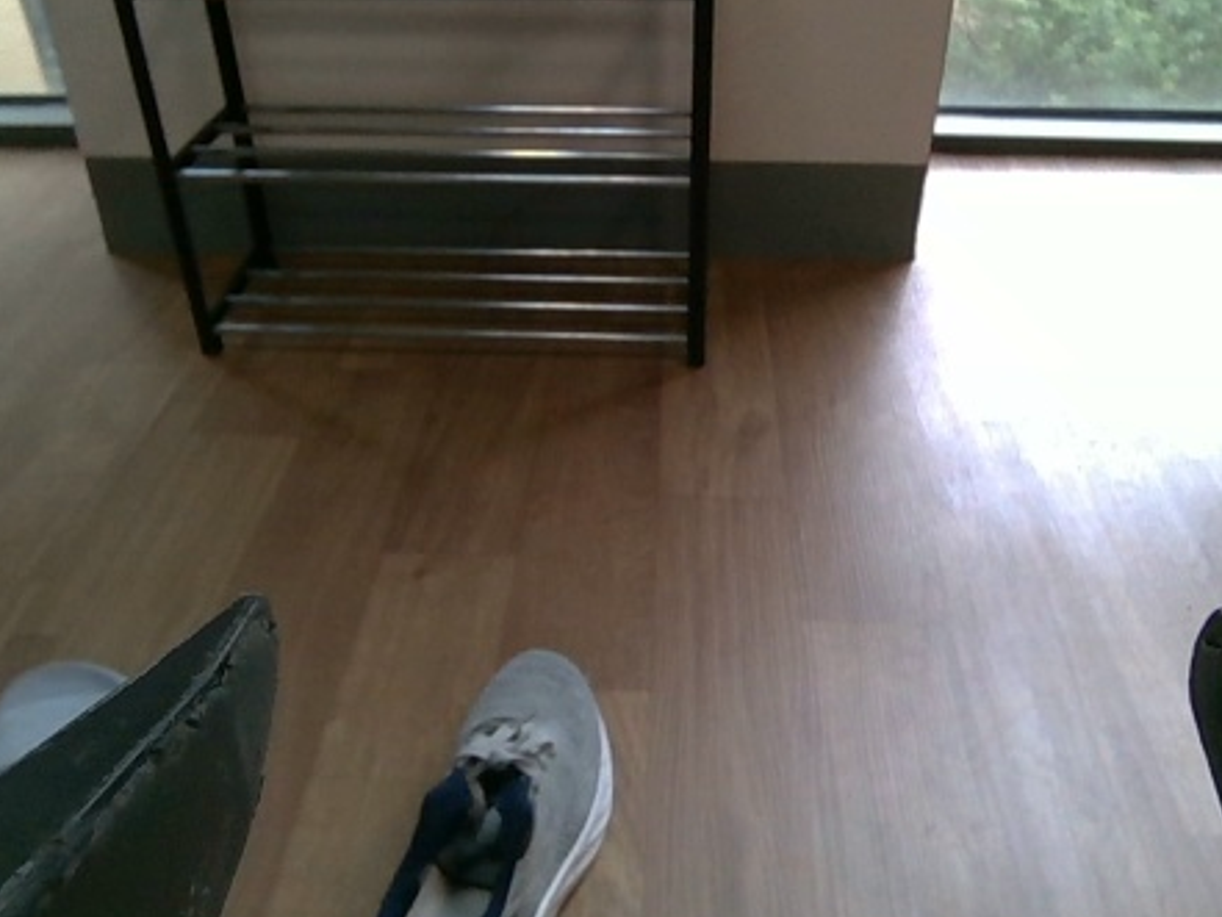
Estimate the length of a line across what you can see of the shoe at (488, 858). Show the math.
Actual size ≈ 8.5 cm
Edges: (417, 832), (570, 889)
Size in pixels = √((570 - 417)² + (889 - 832)²) = 163 px
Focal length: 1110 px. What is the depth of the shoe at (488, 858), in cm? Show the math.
Distance from the camera = focal length × actual size / size in pixels = 1110 × 8.5 / 163 = 57.9 cm
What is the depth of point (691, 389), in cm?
103.6
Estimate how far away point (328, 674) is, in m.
0.743
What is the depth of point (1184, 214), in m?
1.366
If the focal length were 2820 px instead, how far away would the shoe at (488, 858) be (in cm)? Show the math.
Distance from the camera = focal length × actual size / size in pixels = 2820 × 8.5 / 163 = 147.1 cm
